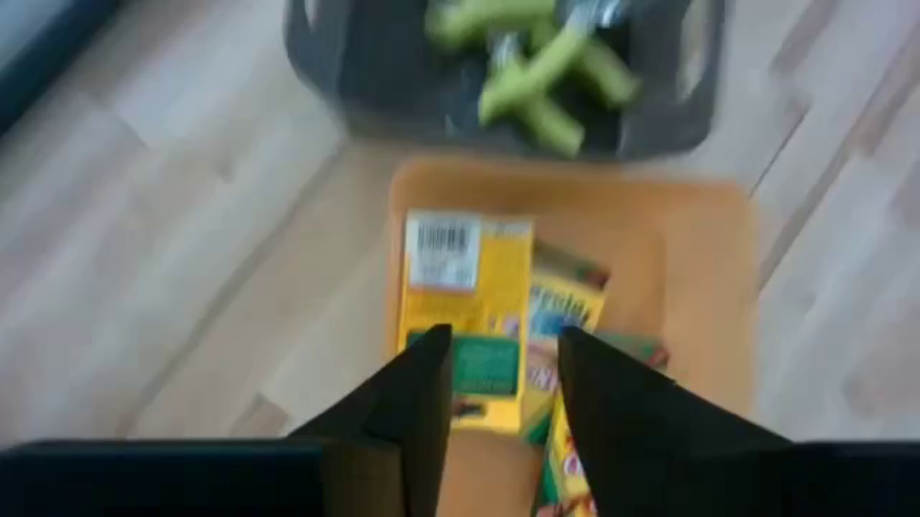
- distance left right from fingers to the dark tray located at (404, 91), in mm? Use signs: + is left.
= +44
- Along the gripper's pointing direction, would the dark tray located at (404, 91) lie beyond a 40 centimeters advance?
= Nope.
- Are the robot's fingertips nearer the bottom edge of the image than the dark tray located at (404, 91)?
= Yep.
